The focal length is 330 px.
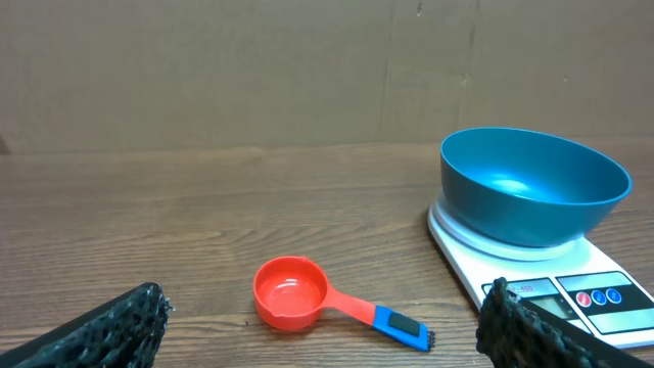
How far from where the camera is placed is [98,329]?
69 mm

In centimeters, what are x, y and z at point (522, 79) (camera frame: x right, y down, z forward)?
(35.4, -19.2, 59.9)

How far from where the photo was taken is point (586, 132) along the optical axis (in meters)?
0.66

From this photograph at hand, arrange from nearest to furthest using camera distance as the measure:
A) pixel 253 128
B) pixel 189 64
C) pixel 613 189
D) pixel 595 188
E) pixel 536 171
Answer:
pixel 613 189
pixel 595 188
pixel 536 171
pixel 189 64
pixel 253 128

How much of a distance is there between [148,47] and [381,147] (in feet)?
1.36

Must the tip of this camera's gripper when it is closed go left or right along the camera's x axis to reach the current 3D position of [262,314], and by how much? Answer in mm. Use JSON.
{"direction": "left", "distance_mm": 53}

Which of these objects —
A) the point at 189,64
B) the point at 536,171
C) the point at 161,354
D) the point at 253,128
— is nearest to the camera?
the point at 161,354

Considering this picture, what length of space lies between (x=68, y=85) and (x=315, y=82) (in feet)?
1.30

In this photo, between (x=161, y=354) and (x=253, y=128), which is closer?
(x=161, y=354)

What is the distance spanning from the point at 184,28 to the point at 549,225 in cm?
54.0

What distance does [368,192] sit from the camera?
18.53 inches

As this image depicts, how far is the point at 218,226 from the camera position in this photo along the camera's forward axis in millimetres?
401

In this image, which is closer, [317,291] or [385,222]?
[317,291]

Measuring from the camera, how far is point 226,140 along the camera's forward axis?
0.60 metres

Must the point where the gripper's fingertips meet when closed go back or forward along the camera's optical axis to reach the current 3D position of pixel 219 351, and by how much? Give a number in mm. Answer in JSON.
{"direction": "forward", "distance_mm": 167}

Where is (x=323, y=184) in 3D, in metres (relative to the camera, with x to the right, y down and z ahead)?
(-0.007, 0.000, 0.491)

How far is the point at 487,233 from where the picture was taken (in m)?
0.32

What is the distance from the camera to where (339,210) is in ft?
1.42

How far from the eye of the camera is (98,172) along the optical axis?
52.1 centimetres

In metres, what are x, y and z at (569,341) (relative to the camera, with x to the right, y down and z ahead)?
(0.046, 0.030, 0.063)

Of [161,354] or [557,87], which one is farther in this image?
[557,87]

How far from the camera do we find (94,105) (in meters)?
0.55

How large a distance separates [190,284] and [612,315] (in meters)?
0.37

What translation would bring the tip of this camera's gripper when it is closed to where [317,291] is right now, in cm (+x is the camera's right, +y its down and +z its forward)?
(-0.9, 6.1, 19.8)

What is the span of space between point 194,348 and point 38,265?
21.6 cm

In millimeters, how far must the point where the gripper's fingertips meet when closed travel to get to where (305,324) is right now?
192

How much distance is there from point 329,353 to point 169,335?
0.13 metres
